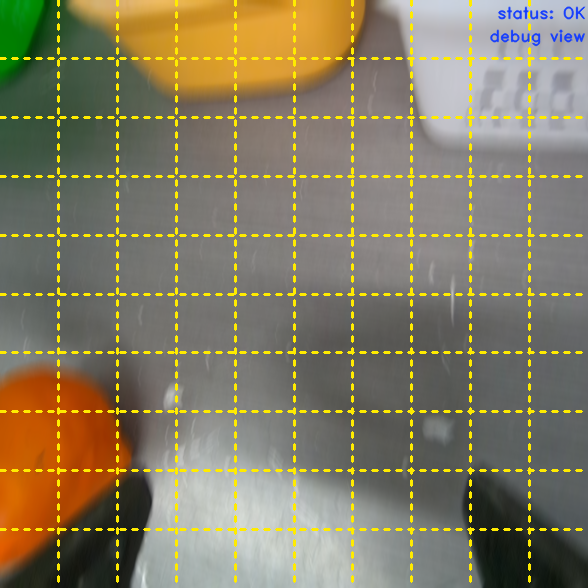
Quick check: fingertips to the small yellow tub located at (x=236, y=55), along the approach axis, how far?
5.5 in
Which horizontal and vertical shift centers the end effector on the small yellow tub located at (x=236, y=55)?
left 1.6 in / up 4.6 in
